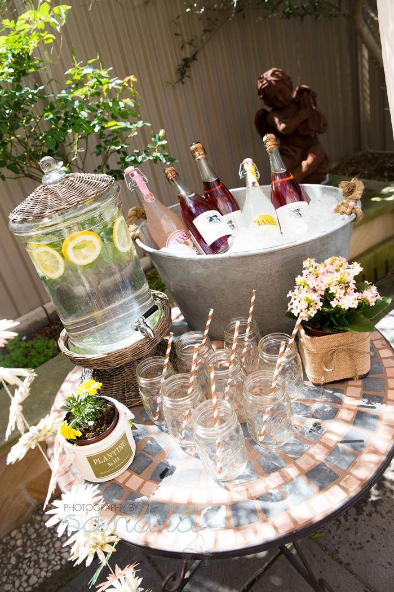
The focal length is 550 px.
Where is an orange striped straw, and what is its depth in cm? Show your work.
Pixel: (215, 415)
Edge pixels: (212, 364), (218, 474)
Apparent size = √((218 − 212)² + (474 − 364)²) = 110 px
Physical size ≈ 17.4 cm
Distance = focal length × physical size ÷ apparent size = 550 × 17.4 ÷ 110 = 87.0 cm
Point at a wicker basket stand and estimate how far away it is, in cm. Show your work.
Pixel: (123, 359)
Edge pixels: (81, 380), (169, 327)
Apparent size = √((169 − 81)² + (380 − 327)²) = 103 px
Physical size ≈ 20.7 cm
Distance = focal length × physical size ÷ apparent size = 550 × 20.7 ÷ 103 = 110.5 cm
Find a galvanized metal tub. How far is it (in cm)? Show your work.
Pixel: (245, 273)
Edge pixels: (174, 297), (349, 240)
Apparent size = √((349 − 174)² + (297 − 240)²) = 184 px
Physical size ≈ 36.4 cm
Distance = focal length × physical size ÷ apparent size = 550 × 36.4 ÷ 184 = 108.8 cm
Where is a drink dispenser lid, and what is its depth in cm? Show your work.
Pixel: (60, 192)
Edge pixels: (9, 216), (108, 175)
Apparent size = √((108 − 9)² + (216 − 175)²) = 107 px
Physical size ≈ 19.4 cm
Distance = focal length × physical size ÷ apparent size = 550 × 19.4 ÷ 107 = 99.7 cm
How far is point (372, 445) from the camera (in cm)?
89.5
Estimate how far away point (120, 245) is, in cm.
110.9
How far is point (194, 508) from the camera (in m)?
0.870
